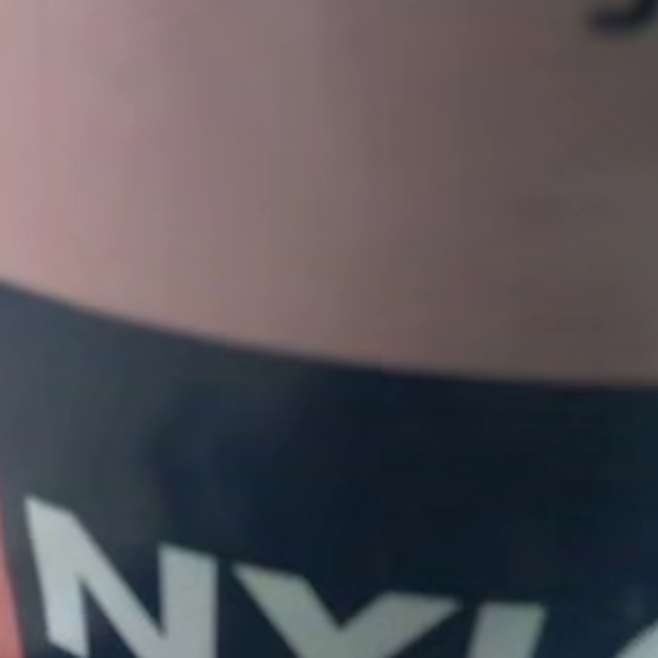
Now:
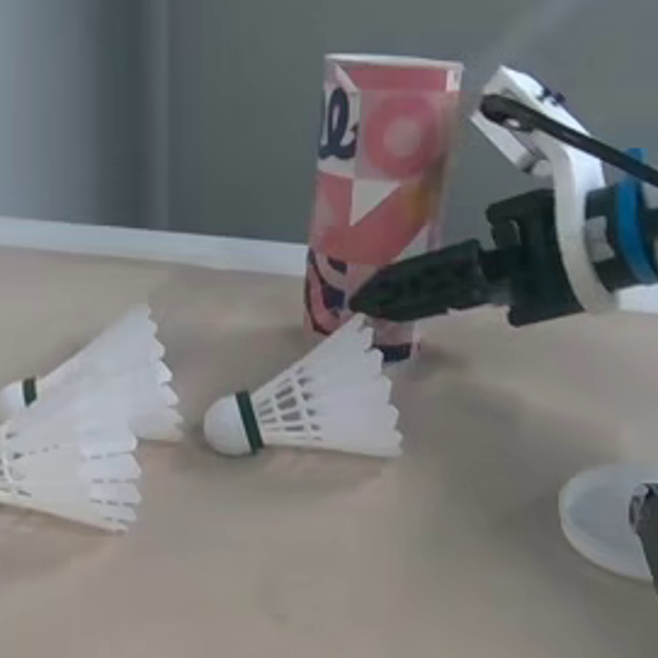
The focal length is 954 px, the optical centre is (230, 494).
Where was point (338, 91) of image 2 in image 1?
out of view
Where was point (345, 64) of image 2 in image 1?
out of view
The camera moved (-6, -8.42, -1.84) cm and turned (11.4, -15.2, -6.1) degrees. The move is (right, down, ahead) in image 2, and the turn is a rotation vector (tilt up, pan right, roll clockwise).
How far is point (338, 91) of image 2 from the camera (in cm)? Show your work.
Match in image 1: out of view, so can't triangulate
Estimated depth ≈ 45.9 cm
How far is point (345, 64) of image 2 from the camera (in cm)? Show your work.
Match in image 1: out of view, so can't triangulate
Estimated depth ≈ 45.3 cm
